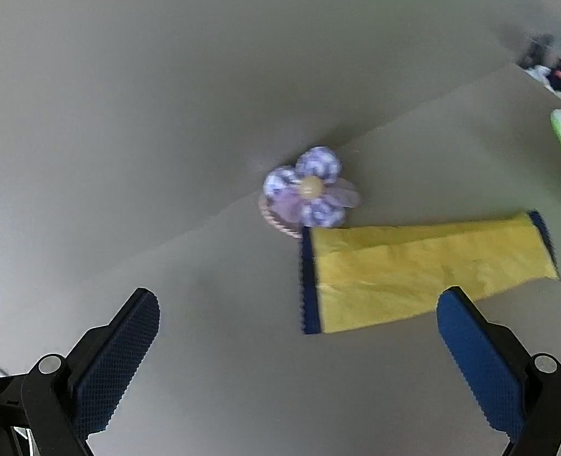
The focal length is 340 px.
> Camera distance of the purple fabric flower near [310, 193]? Tell me briefly.
The camera is 16.6 cm from the purple fabric flower near [310, 193].
> What's the camera's distance to the pale table near [242, 404]? Tell me briefly.
Around 12.3 cm.
> closest to cam between pixel [426, 150] and pixel [154, 399]? Tell me briefly.
It's pixel [154, 399].
> How far away does pixel [249, 212] sit from the point where this was shot? Tell me briefly.
The camera is 17.2 cm from pixel [249, 212].
> Give me the range from the camera to pixel [316, 394]. Tell me briefly.
It's 12.8 cm away.
